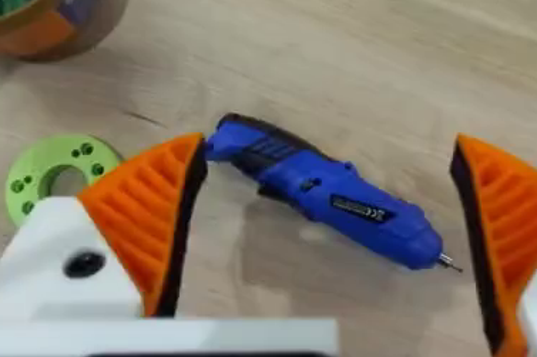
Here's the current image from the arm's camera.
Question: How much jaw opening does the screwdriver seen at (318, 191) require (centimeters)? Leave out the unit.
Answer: 5.3

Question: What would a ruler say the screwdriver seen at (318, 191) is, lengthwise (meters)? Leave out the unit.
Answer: 0.200

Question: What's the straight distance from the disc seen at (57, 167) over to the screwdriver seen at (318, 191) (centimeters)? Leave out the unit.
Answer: 20.7

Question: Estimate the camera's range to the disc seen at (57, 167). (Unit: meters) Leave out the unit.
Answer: 0.411

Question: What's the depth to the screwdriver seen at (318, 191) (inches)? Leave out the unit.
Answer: 15.6

